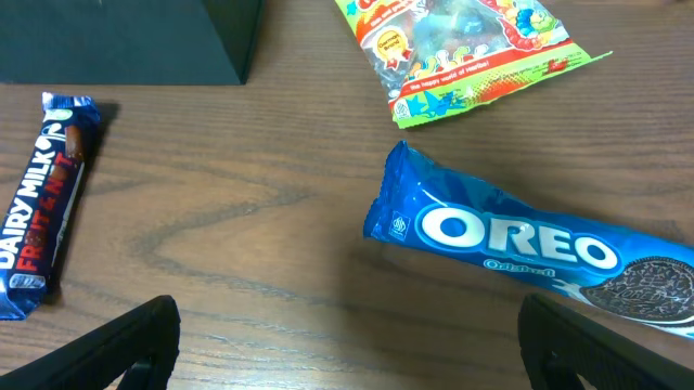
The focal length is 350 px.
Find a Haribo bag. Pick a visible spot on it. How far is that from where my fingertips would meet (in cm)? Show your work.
Where the fingertips would meet: at (343, 322), depth ≈ 9.5 cm
Haribo bag: at (457, 52), depth ≈ 23.1 cm
Forward = object depth − fingertip depth = 23.1 − 9.5 = 13.6 cm
Right of the fingertips ≈ 7.5 cm
Down from the fingertips ≈ -12.8 cm
Total distance = √(forward² + right² + down²) = √(13.6² + 7.5² + (-12.8)²) = 20.1 cm
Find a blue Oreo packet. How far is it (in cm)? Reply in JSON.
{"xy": [441, 215], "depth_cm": 17.3}
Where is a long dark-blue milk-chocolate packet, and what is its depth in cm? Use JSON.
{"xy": [37, 217], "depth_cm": 20.5}
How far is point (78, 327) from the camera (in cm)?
20.0
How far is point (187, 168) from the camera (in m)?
0.237
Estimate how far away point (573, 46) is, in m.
0.227
